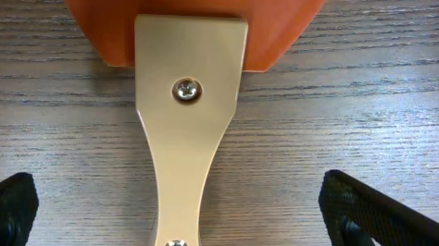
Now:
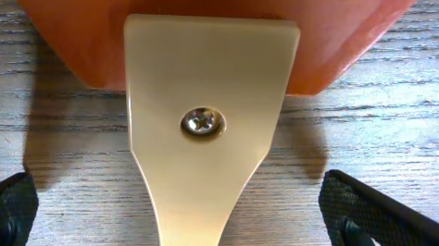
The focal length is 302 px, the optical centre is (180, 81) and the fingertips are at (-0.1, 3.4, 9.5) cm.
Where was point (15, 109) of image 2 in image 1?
[51, 88]
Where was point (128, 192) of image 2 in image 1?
[133, 159]
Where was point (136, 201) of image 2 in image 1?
[139, 166]
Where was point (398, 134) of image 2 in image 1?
[338, 109]
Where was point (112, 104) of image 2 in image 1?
[124, 84]
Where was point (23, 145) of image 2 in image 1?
[54, 118]
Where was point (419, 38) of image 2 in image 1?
[341, 34]
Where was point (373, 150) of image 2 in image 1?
[321, 122]
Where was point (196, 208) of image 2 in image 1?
[185, 159]
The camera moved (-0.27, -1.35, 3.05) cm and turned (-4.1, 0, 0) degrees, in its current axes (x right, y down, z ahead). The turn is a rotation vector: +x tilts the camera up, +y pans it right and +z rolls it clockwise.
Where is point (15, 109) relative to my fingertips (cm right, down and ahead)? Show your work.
Same point in image 1: (51, 88)
Lens distortion: small
Without the rotation = (51, 88) rotated by (4.1, 0, 0) degrees = (51, 66)
Disparity in y = 66 - 109 = -43 px
Pixels from centre = 66 - 81 = -15 px
Depth = (focal length * move down - pixels from centre * move ahead) / disparity = (302 * (-1.35) - (-15) * 3.05) / (-43) = (-407.7 - (-45.75)) / (-43) = -361.95 / (-43) = 8.4 cm
Right of the camera = (x - centre x) * depth / focal length = (15 - 180) * 8.4 / 302 = -4.6 cm
Down from the camera = (y - centre y) * depth / focal length = (109 - 81) * 8.4 / 302 = 0.8 cm
Offset = (right, down, depth) - fingertips = (-4.6, 0.8, 8.4) - (-0.1, 3.4, 9.5) = (-4.5, -2.6, -1.1) cm
Would closing now pinch that exact spot? no
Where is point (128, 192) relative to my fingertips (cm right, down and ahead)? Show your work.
Same point in image 1: (133, 159)
Lens distortion: small
Without the rotation = (133, 159) rotated by (4.1, 0, 0) degrees = (134, 136)
Disparity in y = 136 - 192 = -56 px
Pixels from centre = 136 - 81 = 55 px
Depth = (focal length * move down - pixels from centre * move ahead) / disparity = (302 * (-1.35) - 55 * 3.05) / (-56) = (-407.7 - 167.75) / (-56) = -575.45 / (-56) = 10.3 cm
Right of the camera = (x - centre x) * depth / focal length = (128 - 180) * 10.3 / 302 = -1.8 cm
Down from the camera = (y - centre y) * depth / focal length = (192 - 81) * 10.3 / 302 = 3.8 cm
Offset = (right, down, depth) - fingertips = (-1.8, 3.8, 10.3) - (-0.1, 3.4, 9.5) = (-1.7, 0.4, 0.8) cm
Would closing now pinch that exact spot? yes
